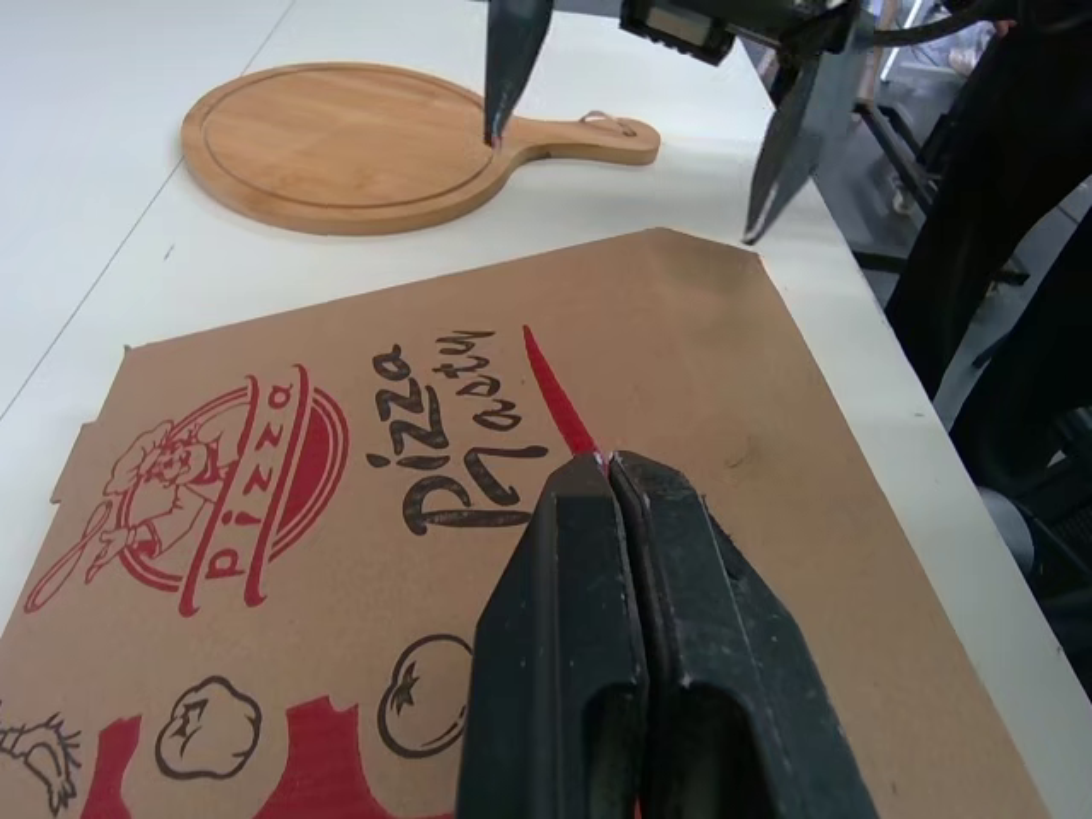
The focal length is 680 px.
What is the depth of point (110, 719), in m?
0.129
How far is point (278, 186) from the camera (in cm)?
35.7
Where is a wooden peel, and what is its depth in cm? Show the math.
Position in the image: (343, 154)
Endpoints: (180, 148), (659, 148)
Size in pixels = 659 - 180 = 479 px
True size: about 28.8 cm
Depth = focal length * true size / size in pixels = 680 * 28.8 / 479 = 40.9 cm
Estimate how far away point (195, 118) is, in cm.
39.2
